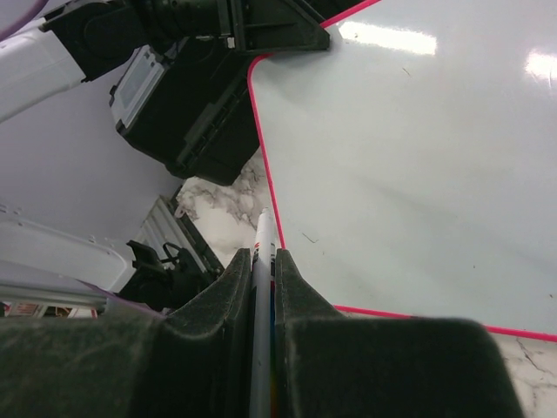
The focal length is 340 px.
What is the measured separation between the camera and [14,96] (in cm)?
31.6

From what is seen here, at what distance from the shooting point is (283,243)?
42.5 cm

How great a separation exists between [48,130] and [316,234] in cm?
54.5

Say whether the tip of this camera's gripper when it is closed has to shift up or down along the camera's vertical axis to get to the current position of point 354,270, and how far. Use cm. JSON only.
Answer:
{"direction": "down", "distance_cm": 4.4}

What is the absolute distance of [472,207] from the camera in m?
0.278

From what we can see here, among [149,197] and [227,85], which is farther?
[149,197]

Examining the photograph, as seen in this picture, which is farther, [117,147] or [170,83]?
[117,147]

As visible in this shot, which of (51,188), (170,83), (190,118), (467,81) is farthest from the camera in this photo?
(51,188)

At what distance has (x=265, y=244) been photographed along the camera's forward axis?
0.151 m

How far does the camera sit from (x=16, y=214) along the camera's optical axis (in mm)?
393

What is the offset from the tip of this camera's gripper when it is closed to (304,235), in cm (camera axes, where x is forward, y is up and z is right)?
(25.3, -0.9, 3.3)

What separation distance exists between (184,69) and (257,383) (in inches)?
18.53

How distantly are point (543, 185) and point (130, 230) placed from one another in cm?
78.6

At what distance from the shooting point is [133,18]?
0.321 meters

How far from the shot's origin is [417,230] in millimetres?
312

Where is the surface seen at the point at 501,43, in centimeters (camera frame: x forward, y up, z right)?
(24.1, 12.0, 15.7)

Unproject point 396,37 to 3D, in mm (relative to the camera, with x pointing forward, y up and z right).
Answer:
(286, 146, 98)

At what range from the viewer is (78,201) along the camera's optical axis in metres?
0.708

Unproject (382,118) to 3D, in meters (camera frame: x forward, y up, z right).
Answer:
(0.309, 0.084, 0.092)

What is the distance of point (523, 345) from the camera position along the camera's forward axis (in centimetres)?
29.4

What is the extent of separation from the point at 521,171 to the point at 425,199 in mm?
75

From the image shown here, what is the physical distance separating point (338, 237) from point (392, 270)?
2.55 inches

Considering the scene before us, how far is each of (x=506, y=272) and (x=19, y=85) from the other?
0.456 m

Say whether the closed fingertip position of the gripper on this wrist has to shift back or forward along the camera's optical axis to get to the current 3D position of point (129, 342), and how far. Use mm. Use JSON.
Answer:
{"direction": "back", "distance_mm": 113}

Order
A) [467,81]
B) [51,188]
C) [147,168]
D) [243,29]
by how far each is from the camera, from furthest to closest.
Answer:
[147,168]
[51,188]
[243,29]
[467,81]

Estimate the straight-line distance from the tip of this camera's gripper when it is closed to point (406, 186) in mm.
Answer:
205

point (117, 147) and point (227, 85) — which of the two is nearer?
point (227, 85)
